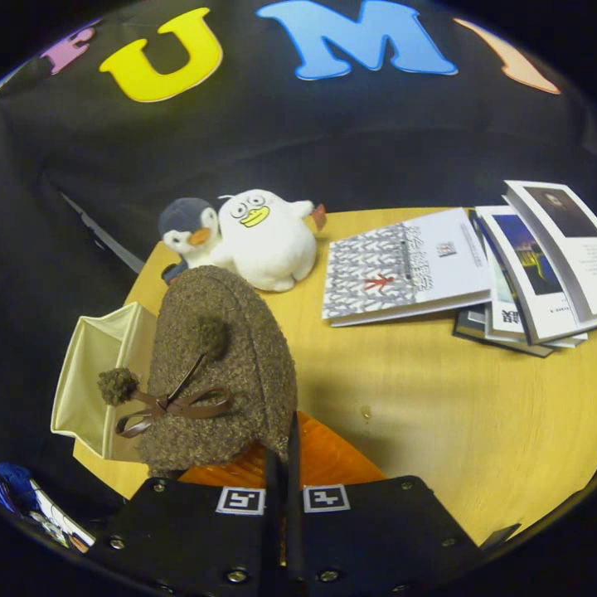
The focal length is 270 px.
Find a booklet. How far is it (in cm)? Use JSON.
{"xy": [405, 268], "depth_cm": 35.8}
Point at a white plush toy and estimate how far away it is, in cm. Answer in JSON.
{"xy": [265, 247], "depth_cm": 42.1}
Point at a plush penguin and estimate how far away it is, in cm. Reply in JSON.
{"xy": [188, 229], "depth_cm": 39.2}
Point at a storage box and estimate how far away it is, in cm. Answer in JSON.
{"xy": [111, 342], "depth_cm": 48.0}
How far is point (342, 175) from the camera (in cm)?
57.3
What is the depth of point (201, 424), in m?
0.108
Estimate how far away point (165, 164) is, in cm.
59.7
